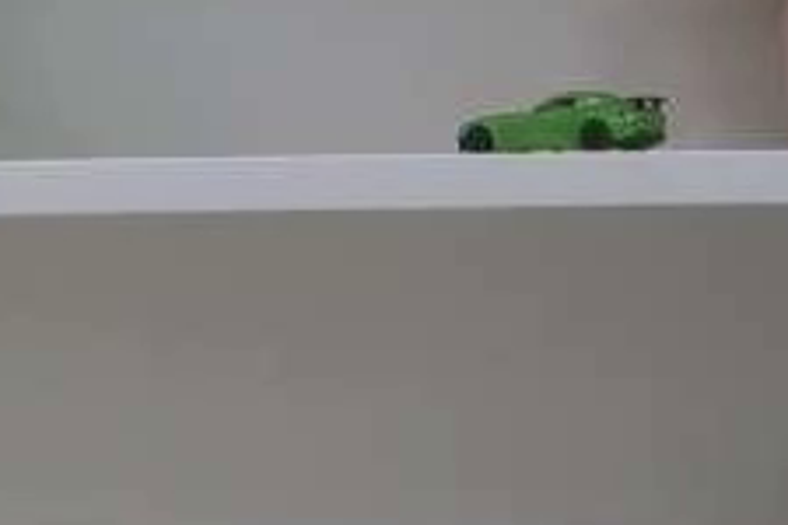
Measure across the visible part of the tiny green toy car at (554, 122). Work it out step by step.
True span ≈ 7.6 cm
Edge pixels: (466, 125), (662, 119)
Apparent span = sqrt((662 - 466)^2 + (125 - 119)^2) = 196 px
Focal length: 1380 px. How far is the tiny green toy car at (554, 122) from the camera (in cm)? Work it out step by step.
Distance from the camera = focal length * true span / apparent span = 1380 * 7.6 / 196 = 53.5 cm
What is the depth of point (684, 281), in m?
0.707
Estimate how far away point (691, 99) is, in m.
0.696
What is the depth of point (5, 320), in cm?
69.5
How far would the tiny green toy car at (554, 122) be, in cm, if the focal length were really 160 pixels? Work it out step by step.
Distance from the camera = focal length * true span / apparent span = 160 * 7.6 / 196 = 6.2 cm
